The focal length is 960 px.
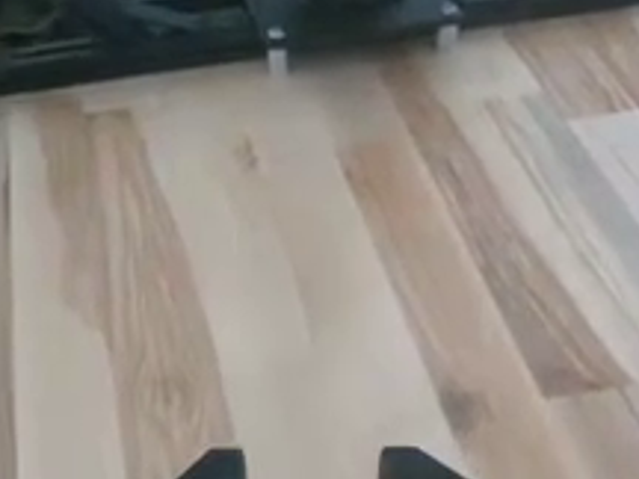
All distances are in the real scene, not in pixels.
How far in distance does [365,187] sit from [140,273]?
129mm

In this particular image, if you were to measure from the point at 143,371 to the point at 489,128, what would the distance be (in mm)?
248

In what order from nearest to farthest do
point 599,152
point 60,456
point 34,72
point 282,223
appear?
point 60,456 → point 282,223 → point 599,152 → point 34,72

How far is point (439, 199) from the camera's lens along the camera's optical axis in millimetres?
506

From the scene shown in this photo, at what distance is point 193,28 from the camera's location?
0.59 metres

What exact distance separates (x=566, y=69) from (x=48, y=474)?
389 mm

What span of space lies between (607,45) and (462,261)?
219mm

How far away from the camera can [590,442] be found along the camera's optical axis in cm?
39.4

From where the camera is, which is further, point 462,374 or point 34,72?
point 34,72

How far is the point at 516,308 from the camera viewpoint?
449 millimetres

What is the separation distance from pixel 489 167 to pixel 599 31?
0.16 m

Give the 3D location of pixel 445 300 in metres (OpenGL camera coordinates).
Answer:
(0.057, -0.029, -0.453)

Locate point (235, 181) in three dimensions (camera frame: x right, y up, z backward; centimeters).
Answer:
(-4.6, 3.0, -51.5)

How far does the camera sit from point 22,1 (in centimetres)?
18.5

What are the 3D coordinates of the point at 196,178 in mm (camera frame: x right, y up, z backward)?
(-67, 32, -517)

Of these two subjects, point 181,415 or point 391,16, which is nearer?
point 181,415

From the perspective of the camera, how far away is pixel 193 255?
473mm

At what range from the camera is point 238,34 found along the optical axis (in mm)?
595

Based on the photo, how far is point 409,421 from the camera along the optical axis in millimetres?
399

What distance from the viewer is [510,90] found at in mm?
580

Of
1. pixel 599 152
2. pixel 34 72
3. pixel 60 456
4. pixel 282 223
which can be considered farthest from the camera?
pixel 34 72

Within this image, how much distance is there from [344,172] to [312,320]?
0.11 m

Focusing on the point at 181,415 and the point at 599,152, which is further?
the point at 599,152
